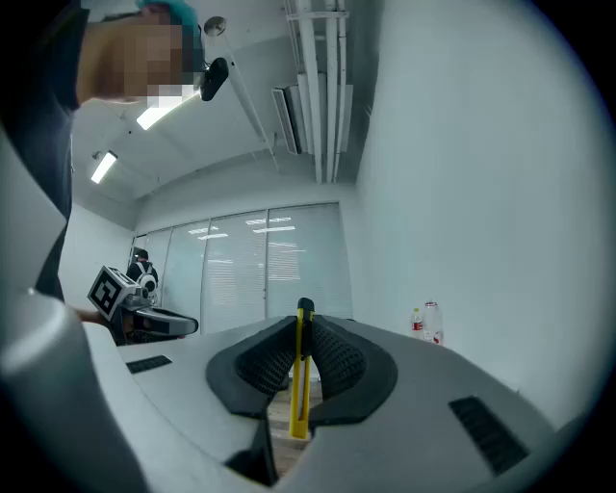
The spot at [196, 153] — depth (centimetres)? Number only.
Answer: 207.9
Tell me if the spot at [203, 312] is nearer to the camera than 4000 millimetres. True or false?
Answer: True
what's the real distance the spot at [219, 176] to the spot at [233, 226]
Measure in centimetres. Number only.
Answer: 132.3
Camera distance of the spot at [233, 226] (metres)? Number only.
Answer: 2.268
